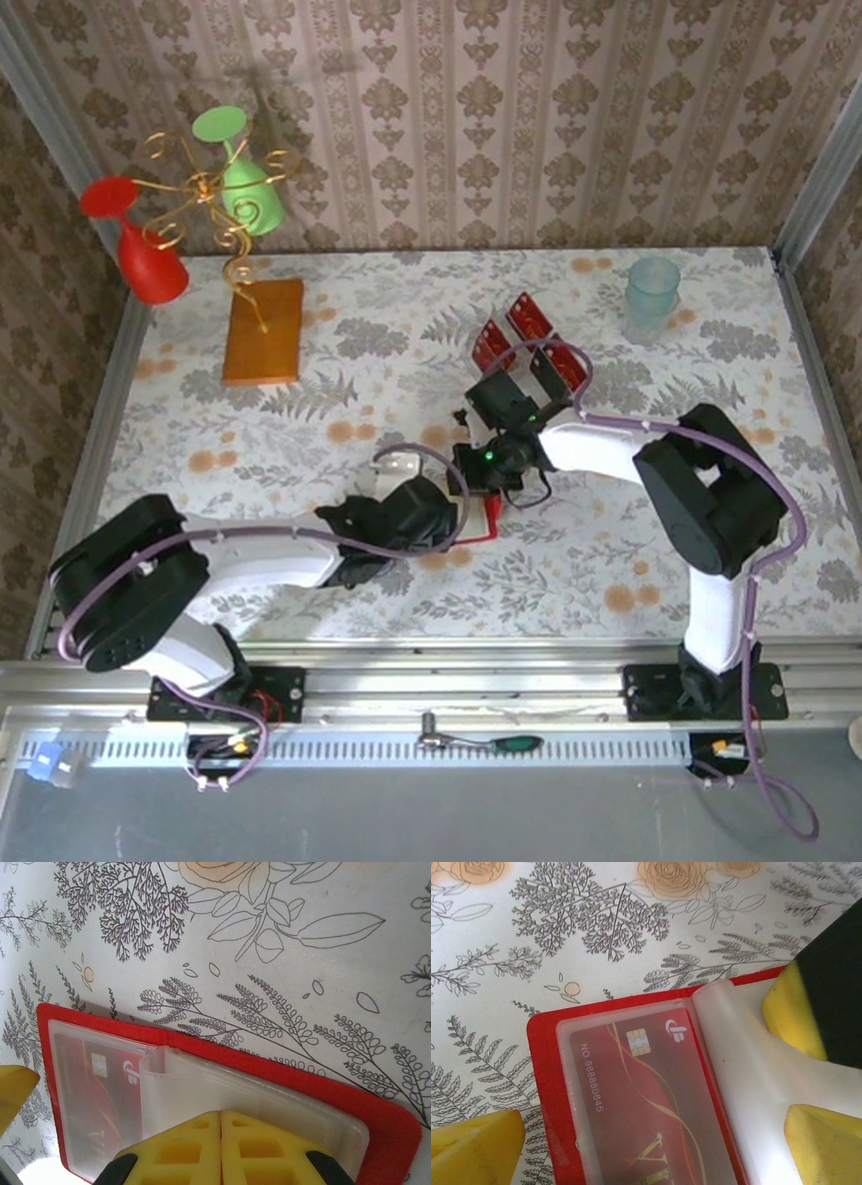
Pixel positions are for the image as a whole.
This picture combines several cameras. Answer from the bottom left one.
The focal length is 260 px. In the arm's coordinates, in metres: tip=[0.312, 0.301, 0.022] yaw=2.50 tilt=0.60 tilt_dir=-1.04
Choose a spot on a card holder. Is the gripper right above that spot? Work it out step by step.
Card holder: pixel (269, 1067)
Spot straight below the gripper: (232, 1112)
Error right in the picture ≈ 0.015 m
Error up in the picture ≈ 0.022 m
Picture right, in the arm's axes = (cos(yaw), sin(yaw)) = (cos(2.50), sin(2.50)) = (-0.801, 0.598)
Picture up, in the arm's axes = (-sin(yaw), cos(yaw)) = (-0.598, -0.801)
Move = error right · picture right + error up · picture up = 0.015 · (-0.801, 0.598) + 0.022 · (-0.598, -0.801) = (-0.025, -0.009) m
New position = tip + move = (0.312, 0.301) + (-0.025, -0.009) = (0.287, 0.292) m
Length of the move = √((-0.025)² + (-0.009)²) = 0.027 m
Lined up (within 0.02 m)? 0.027 ≥ 0.02, so no
